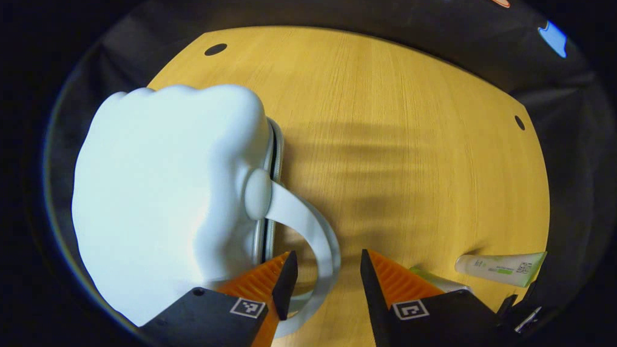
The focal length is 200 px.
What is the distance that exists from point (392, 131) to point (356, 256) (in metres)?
0.21

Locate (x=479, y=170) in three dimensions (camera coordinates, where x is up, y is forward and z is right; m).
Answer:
(0.008, 0.255, 0.312)

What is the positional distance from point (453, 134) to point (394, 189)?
18.0 cm

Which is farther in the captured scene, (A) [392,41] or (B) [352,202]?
(A) [392,41]

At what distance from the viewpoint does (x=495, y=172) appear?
10.09 inches

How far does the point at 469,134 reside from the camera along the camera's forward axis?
27.4 centimetres

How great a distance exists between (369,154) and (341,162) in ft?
0.14

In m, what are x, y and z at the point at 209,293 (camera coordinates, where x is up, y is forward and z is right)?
(-0.063, 0.066, -0.049)

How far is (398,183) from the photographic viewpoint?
24.4cm

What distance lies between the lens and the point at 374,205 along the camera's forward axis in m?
0.23

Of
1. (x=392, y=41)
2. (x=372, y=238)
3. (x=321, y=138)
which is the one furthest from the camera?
(x=392, y=41)

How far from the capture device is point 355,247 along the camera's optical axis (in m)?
0.22

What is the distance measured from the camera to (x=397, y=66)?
0.31 m

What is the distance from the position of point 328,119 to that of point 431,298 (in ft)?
0.86

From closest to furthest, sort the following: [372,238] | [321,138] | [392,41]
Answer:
[372,238] → [321,138] → [392,41]

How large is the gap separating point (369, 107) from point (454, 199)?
217 mm

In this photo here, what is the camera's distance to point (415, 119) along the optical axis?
0.902 ft

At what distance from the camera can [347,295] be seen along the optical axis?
19.9cm

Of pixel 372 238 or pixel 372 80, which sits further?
pixel 372 80

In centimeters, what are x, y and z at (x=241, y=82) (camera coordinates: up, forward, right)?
(17.4, 28.6, -12.0)

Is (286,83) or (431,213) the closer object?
(431,213)

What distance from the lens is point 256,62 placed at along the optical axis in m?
0.30

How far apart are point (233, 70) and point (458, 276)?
22.08 inches
